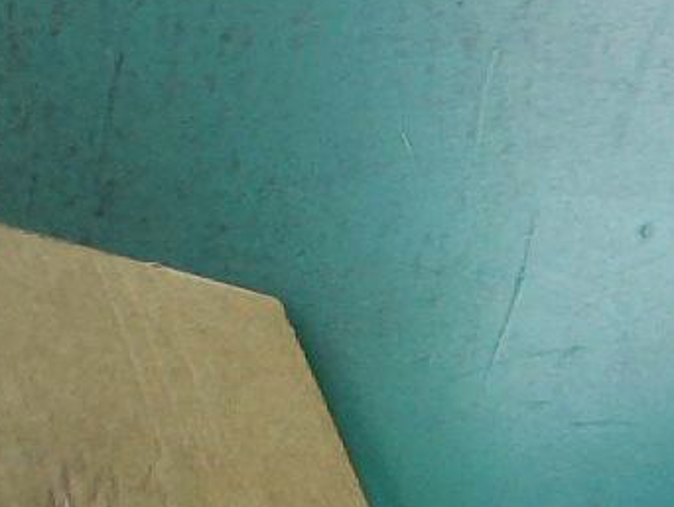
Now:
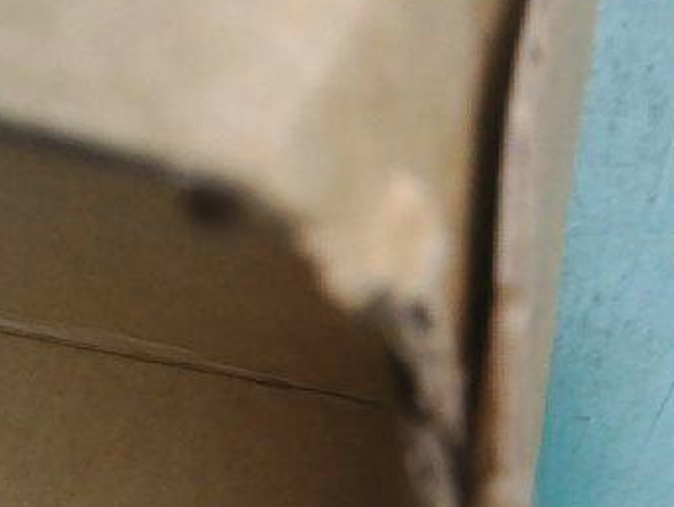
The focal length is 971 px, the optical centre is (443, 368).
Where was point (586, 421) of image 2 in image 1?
[424, 361]
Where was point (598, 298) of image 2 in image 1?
[428, 238]
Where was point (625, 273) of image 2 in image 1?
[451, 209]
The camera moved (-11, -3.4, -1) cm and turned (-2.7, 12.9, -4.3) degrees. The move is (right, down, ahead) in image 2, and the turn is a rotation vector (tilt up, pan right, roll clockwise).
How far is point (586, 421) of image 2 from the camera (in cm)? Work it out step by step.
In image 1: (424, 361)
Lens distortion: small
Without the rotation = (424, 361) rotated by (2.7, -12.9, 4.3) degrees = (203, 304)
Disparity in x = 203 - 586 = -383 px
Pixels from centre = 203 - 443 = -240 px
Depth = (focal length · move right - pixels from centre · move ahead) / disparity = (971 · (-11) - (-240) · (-1)) / (-383) = (-10681 - 240) / (-383) = -10921 / (-383) = 28.5 cm
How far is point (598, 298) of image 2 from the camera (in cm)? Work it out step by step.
In image 1: (428, 238)
Lens distortion: small
Without the rotation = (428, 238) rotated by (2.7, -12.9, 4.3) degrees = (216, 177)
Disparity in x = 216 - 598 = -382 px
Pixels from centre = 216 - 443 = -227 px
Depth = (focal length · move right - pixels from centre · move ahead) / disparity = (971 · (-11) - (-227) · (-1)) / (-382) = (-10681 - 227) / (-382) = -10908 / (-382) = 28.6 cm
